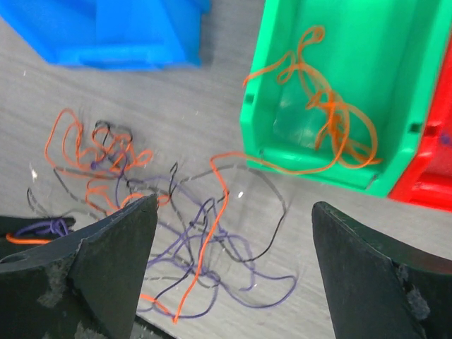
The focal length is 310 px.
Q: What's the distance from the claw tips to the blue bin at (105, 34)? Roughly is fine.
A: 29cm
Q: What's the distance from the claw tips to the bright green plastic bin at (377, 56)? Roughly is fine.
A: 21cm
